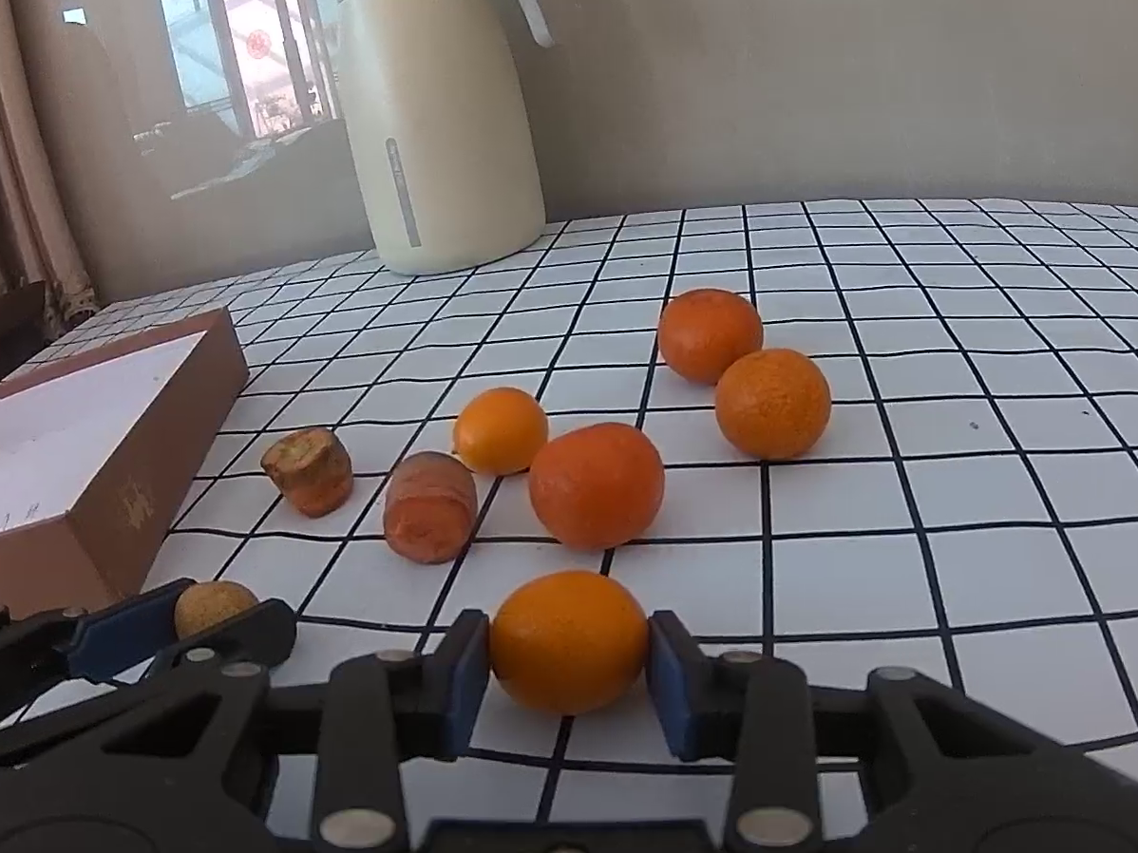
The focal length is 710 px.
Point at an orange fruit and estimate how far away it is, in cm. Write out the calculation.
Pixel: (567, 635)
Edge pixels: (568, 571), (568, 713)
Size in pixels = 713 - 571 = 142 px
Real size ≈ 2.8 cm
Distance = focal length * real size / size in pixels = 710 * 2.8 / 142 = 14.0 cm
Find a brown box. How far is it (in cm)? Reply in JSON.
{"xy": [40, 493], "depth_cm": 31.4}
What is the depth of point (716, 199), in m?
0.550
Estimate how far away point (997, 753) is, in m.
0.068
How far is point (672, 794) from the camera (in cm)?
13.9
